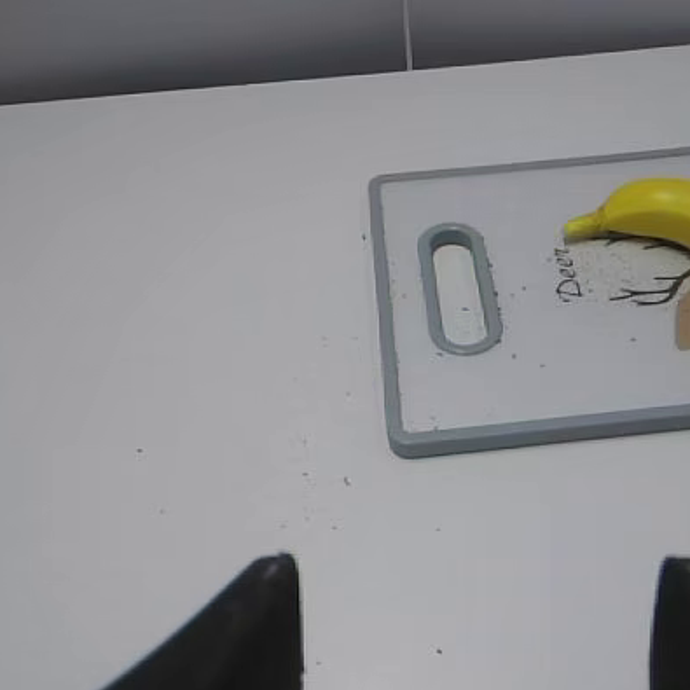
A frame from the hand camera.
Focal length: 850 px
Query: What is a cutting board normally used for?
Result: It gives a surface for chopping or slicing food.
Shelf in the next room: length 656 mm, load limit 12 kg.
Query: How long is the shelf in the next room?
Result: 656 mm
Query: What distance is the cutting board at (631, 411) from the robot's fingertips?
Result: 32.5 centimeters.
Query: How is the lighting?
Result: The lighting is rather dim and even, with a greyish cast.
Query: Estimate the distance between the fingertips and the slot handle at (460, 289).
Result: 39.0 centimeters.
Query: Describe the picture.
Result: A yellow banana lies on a grey-edged white cutting board on a white surface, with dark gripper fingers at the bottom edge.
